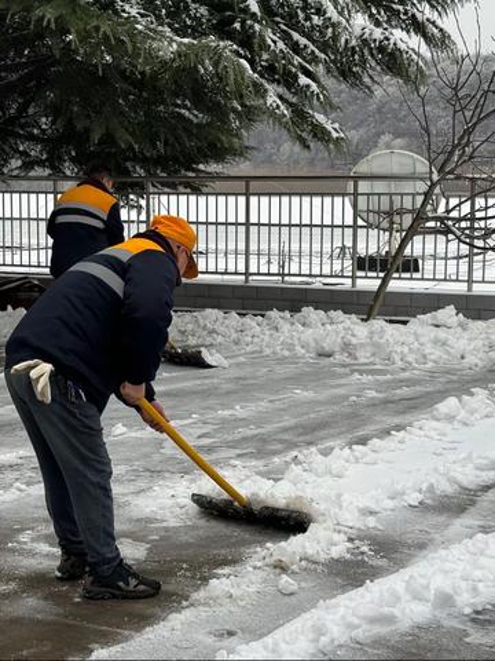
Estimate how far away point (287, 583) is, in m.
4.855
